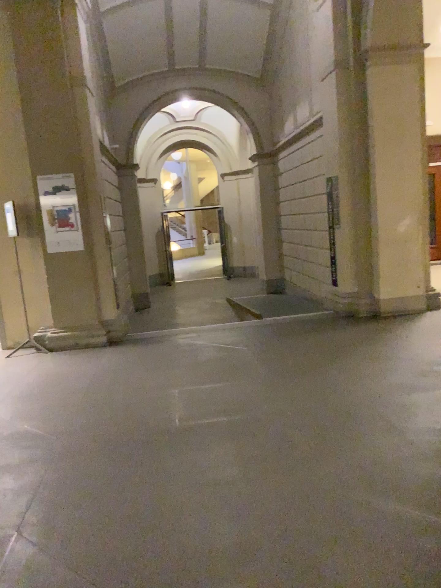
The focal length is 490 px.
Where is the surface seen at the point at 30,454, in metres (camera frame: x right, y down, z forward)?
(-1.23, 1.08, 3.15)

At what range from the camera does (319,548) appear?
2059mm

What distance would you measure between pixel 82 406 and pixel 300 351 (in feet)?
7.15

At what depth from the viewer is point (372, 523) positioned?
2189 mm

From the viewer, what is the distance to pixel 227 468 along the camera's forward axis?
9.11 ft

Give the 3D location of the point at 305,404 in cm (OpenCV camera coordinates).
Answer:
(63, 86, 359)

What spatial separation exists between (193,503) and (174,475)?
30 centimetres

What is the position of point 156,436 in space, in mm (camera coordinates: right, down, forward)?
(-423, 995, 3260)

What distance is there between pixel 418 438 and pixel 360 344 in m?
2.10

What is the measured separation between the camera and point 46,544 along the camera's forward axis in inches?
88.5

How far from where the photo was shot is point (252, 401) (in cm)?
372

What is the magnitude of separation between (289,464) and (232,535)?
26.2 inches

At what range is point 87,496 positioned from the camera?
2.61m

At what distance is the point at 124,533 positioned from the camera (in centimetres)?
229

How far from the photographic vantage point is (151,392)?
4.10 meters

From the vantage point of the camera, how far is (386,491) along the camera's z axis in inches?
95.2
